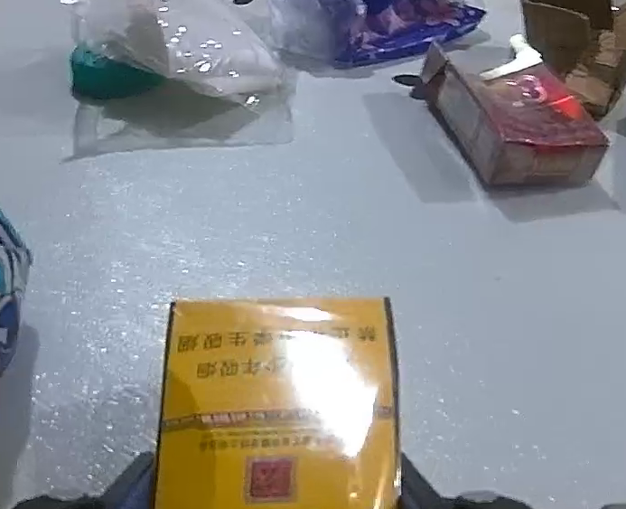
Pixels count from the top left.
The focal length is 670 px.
In camera coordinates, the spot at pixel (294, 442) has a depth of 12.0 cm.
Measured in 3D, the distance from the spot at pixel (492, 12) to the yellow carton at (277, 426) is 38.3 cm.
In camera coordinates, the yellow carton at (277, 426) has a depth of 12.3 cm.
Seen from the camera, the spot at pixel (452, 337) lies at a depth of 20.6 cm.
